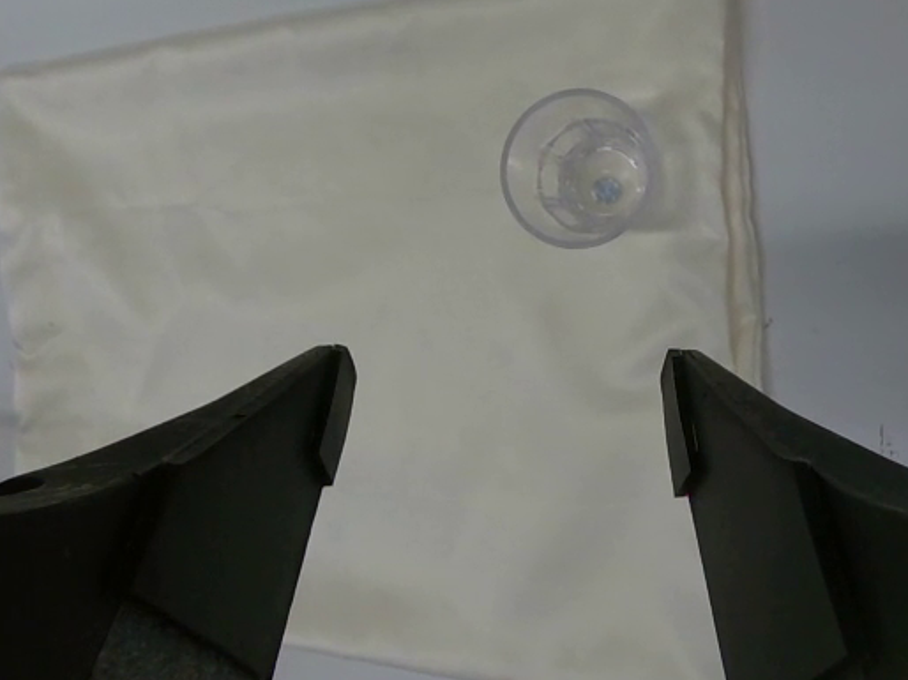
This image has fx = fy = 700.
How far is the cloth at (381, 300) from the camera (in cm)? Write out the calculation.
Actual size ≈ 36.3 cm
Edges: (358, 9), (412, 666)
Size in pixels = √((412 − 358)² + (666 − 9)²) = 659 px
Distance = focal length × actual size ÷ size in pixels = 700 × 36.3 ÷ 659 = 38.6 cm
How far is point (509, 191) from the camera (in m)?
0.358
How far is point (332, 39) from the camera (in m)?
0.381
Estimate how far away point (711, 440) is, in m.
0.120
